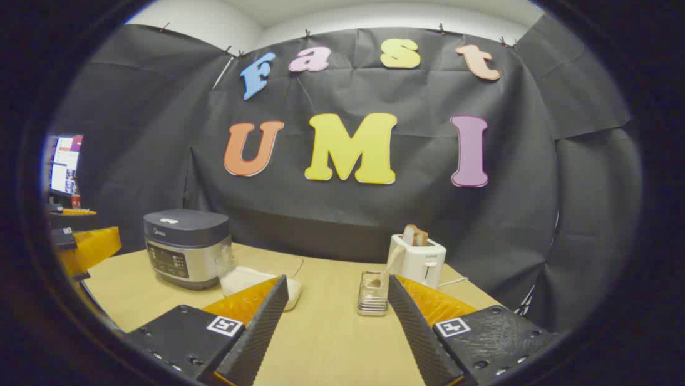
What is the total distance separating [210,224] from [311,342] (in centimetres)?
38.6

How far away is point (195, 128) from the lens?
3.003 feet

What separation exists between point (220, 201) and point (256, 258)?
398 millimetres

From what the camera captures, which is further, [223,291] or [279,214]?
[279,214]

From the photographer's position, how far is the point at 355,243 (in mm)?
762

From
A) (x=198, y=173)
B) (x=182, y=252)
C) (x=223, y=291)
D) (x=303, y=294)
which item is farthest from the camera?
(x=198, y=173)

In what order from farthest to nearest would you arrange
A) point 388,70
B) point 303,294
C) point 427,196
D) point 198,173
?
1. point 198,173
2. point 388,70
3. point 427,196
4. point 303,294

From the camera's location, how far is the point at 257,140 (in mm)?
898

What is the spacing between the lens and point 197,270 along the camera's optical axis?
37.0cm

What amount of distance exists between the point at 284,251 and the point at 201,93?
115.1 centimetres

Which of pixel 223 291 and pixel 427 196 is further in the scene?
pixel 427 196

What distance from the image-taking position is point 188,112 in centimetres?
84.0

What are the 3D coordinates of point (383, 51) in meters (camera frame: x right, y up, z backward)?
(0.212, 0.812, -0.792)

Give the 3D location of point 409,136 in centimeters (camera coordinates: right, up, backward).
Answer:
(25.2, 24.0, -72.1)

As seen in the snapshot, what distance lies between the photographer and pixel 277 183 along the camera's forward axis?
0.834 metres

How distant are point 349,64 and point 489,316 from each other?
1.099 metres

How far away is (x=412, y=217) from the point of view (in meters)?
0.707

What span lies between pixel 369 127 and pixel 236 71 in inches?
40.62

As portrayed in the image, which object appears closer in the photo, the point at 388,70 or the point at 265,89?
the point at 388,70

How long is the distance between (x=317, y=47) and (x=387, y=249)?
122.1 centimetres

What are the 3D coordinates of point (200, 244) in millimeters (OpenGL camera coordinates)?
(-329, -131, -381)

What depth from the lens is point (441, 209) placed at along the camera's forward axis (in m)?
0.685

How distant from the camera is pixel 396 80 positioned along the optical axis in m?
0.767
